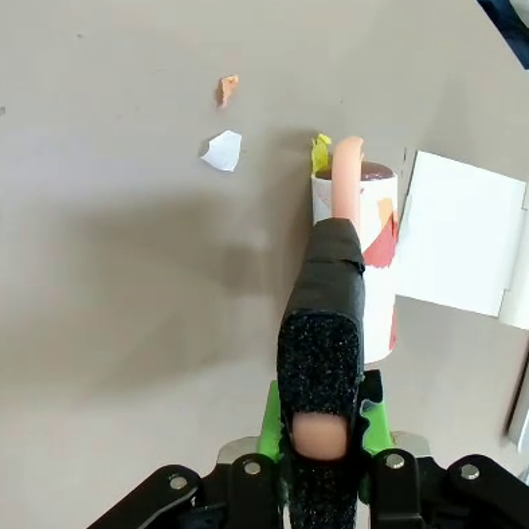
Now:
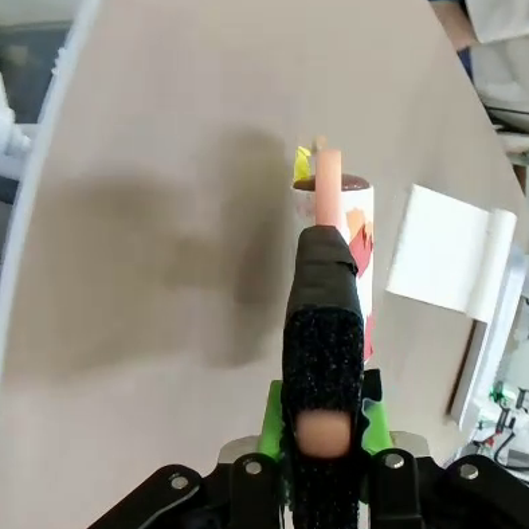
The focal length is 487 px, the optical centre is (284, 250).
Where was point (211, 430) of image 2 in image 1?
[99, 474]
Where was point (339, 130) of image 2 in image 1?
[270, 69]
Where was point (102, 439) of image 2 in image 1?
out of view
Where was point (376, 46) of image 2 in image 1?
out of view
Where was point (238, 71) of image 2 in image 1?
out of view
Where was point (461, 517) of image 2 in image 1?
on the gripper
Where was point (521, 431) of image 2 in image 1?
out of view
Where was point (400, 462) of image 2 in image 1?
on the gripper
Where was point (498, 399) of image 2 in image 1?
out of view
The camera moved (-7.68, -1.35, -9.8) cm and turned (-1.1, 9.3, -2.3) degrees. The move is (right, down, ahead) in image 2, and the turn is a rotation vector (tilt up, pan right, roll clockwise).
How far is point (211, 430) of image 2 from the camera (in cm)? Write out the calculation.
Match in image 1: (99, 474)
Lens distortion: too large to triangulate
Depth by eye ≈ 28.2 cm
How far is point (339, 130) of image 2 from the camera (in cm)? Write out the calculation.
Match in image 1: (270, 69)
Lens distortion: too large to triangulate
Depth by eye ≈ 32.2 cm
